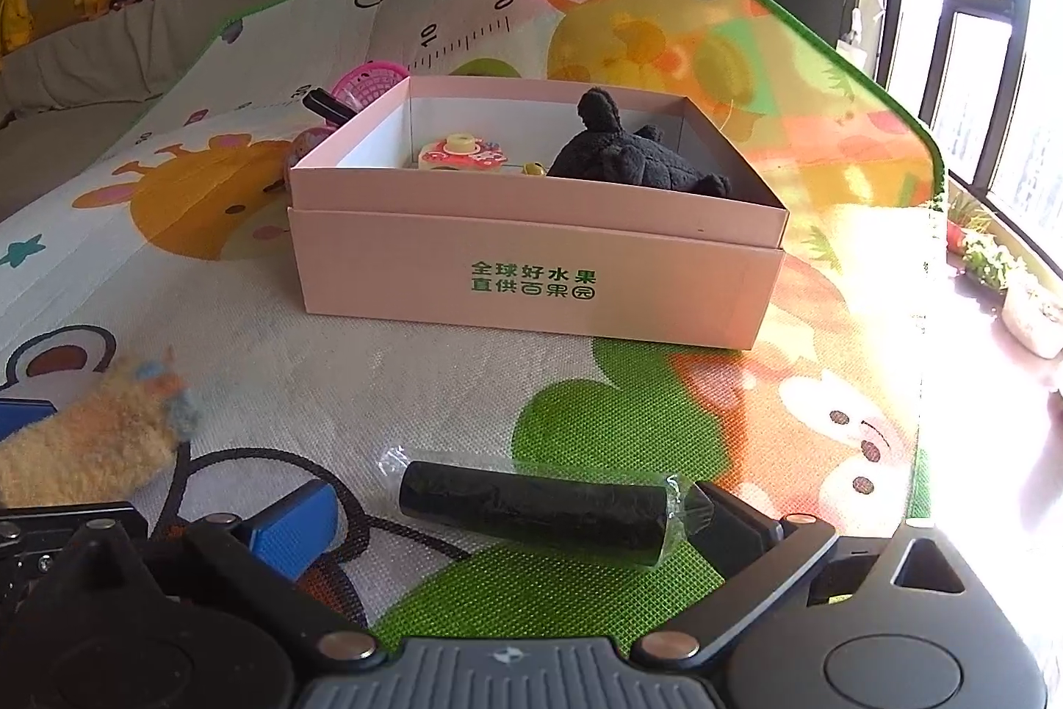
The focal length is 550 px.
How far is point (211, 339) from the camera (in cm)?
22.0
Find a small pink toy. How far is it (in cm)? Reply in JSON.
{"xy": [462, 152], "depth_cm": 34.3}
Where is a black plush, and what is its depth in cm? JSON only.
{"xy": [613, 155], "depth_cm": 20.0}
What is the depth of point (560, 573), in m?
0.147
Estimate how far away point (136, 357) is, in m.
0.208
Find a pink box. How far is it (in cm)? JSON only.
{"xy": [507, 248], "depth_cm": 20.5}
